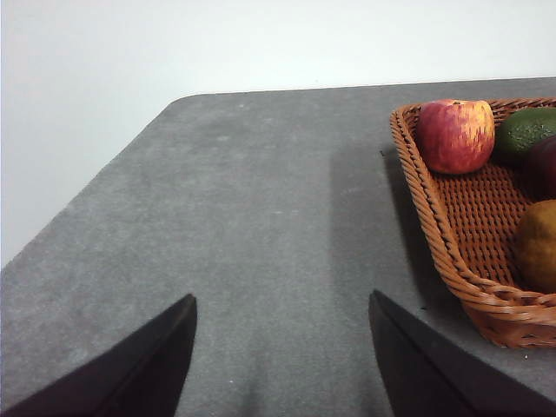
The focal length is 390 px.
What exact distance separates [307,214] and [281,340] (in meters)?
0.146

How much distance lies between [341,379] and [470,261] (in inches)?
5.19

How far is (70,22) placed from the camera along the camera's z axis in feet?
2.202

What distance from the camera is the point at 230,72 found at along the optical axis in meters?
0.700

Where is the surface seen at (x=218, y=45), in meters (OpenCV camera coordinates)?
(-0.113, -0.280, 0.678)

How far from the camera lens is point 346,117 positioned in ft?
1.908

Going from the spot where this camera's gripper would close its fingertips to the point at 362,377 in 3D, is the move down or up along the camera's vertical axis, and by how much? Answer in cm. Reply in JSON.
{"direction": "down", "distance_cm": 6.7}

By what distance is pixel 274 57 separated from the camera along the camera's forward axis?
2.242ft

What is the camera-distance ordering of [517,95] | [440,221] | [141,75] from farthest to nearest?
[141,75] > [517,95] > [440,221]

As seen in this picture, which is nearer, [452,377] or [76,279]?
[452,377]

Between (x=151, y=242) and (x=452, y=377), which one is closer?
(x=452, y=377)

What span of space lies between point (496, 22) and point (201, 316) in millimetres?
659

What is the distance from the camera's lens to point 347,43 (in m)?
0.667

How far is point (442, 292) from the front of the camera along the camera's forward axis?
0.276 metres

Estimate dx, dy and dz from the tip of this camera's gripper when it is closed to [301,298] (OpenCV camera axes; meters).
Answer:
(0.011, 0.034, 0.159)

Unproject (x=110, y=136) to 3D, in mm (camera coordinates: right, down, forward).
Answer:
(-341, -142, 776)

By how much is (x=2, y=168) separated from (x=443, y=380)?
0.965m

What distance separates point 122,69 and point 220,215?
472mm

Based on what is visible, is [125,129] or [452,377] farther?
[125,129]

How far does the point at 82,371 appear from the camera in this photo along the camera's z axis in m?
0.081

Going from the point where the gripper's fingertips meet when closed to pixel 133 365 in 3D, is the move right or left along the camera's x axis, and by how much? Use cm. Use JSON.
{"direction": "left", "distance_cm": 3.2}

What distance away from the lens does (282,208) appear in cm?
38.6

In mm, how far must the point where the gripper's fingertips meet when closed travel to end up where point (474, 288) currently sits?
120

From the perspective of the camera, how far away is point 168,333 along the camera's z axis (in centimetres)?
9.7

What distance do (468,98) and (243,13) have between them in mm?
382

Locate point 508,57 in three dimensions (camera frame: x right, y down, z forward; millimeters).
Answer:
(378, -256, 669)

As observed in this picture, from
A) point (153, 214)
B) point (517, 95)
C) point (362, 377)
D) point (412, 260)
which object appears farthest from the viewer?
point (517, 95)
